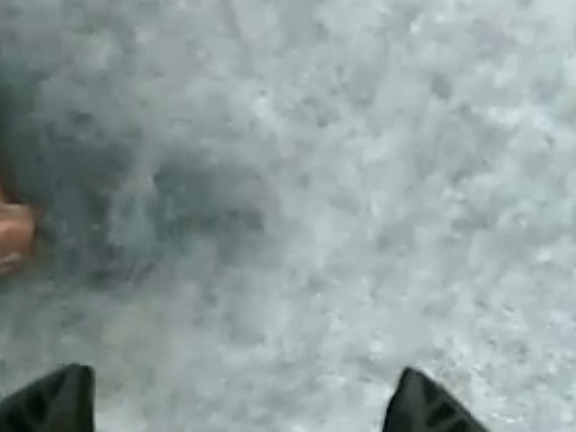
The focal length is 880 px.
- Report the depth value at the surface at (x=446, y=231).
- roughly 16.9cm
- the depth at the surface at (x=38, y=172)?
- roughly 15.3cm
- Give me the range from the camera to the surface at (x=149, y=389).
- roughly 15.4cm
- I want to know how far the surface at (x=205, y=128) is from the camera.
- roughly 16.0cm
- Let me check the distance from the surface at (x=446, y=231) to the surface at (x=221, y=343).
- roughly 4.7cm
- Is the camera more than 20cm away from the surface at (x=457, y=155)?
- no
